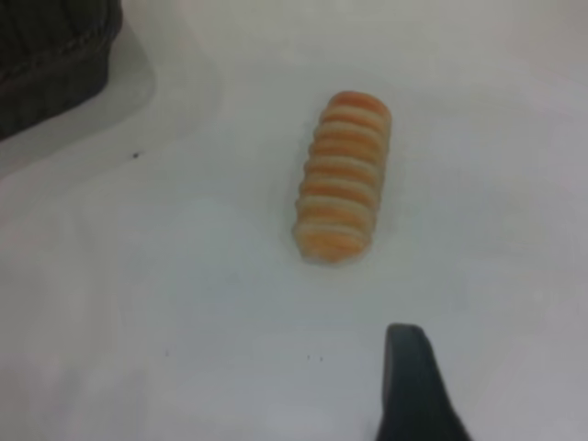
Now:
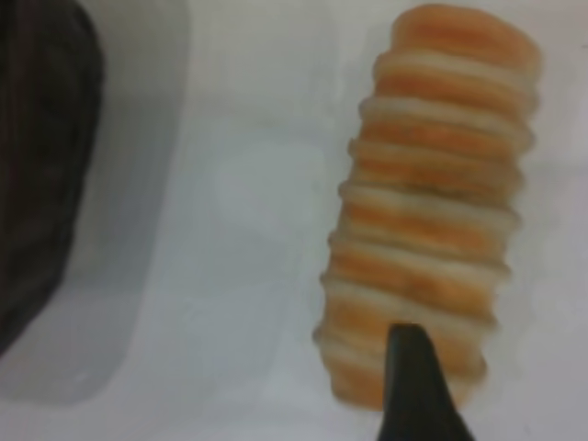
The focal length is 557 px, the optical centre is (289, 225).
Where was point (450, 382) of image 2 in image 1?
[358, 234]
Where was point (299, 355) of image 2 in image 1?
[282, 254]
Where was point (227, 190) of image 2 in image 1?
[245, 178]
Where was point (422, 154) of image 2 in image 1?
[342, 143]
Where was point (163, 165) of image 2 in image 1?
[211, 167]
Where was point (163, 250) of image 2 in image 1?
[210, 206]
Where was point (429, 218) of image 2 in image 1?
[346, 166]
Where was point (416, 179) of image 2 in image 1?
[340, 152]
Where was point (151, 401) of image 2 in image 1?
[200, 281]
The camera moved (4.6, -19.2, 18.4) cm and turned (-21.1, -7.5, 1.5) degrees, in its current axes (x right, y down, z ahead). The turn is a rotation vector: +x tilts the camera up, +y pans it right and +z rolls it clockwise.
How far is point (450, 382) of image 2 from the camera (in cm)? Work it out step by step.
Same point in image 1: (358, 234)
Lens distortion: small
Corrected for the turn = (358, 234) rotated by (21.1, 7.5, -1.5) degrees = (439, 14)
Disparity in y = 14 - 382 = -368 px
Pixels from centre = 14 - 225 = -211 px
Depth = (focal length * move down - pixels from centre * move ahead) / disparity = (557 * (-19.2) - (-211) * 18.4) / (-368) = (-10694.4 - (-3882.4)) / (-368) = -6812 / (-368) = 18.5 cm
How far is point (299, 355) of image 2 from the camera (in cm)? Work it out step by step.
Same point in image 1: (282, 254)
Lens distortion: small
Corrected for the turn = (282, 254) rotated by (21.1, 7.5, -1.5) degrees = (356, 41)
Disparity in y = 41 - 355 = -314 px
Pixels from centre = 41 - 225 = -184 px
Depth = (focal length * move down - pixels from centre * move ahead) / disparity = (557 * (-19.2) - (-184) * 18.4) / (-314) = (-10694.4 - (-3385.6)) / (-314) = -7308.8 / (-314) = 23.3 cm
